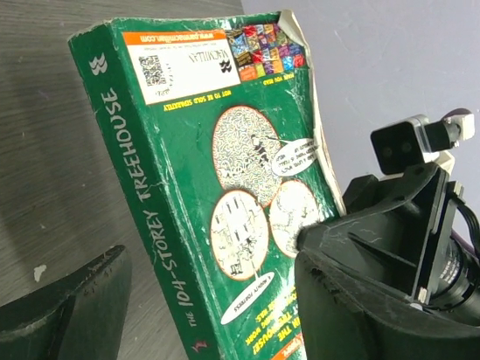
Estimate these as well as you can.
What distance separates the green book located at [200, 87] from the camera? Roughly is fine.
~17 cm
